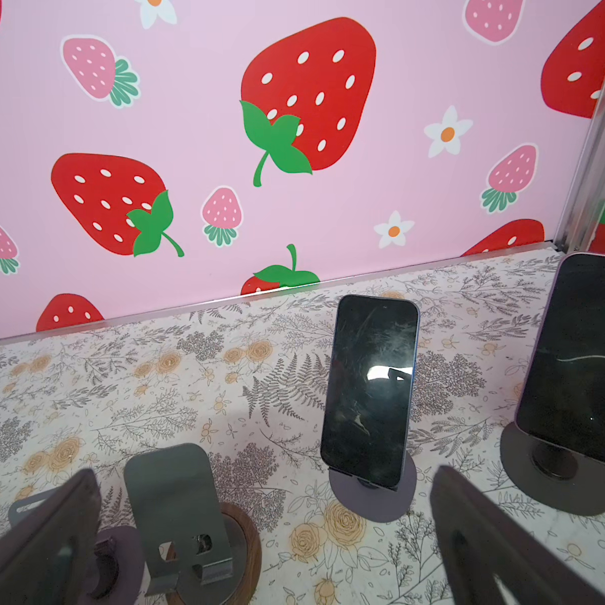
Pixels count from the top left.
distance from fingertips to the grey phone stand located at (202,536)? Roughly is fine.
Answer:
23cm
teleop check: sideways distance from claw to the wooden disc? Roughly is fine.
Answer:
left by 3cm
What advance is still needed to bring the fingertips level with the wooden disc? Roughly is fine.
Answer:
15cm
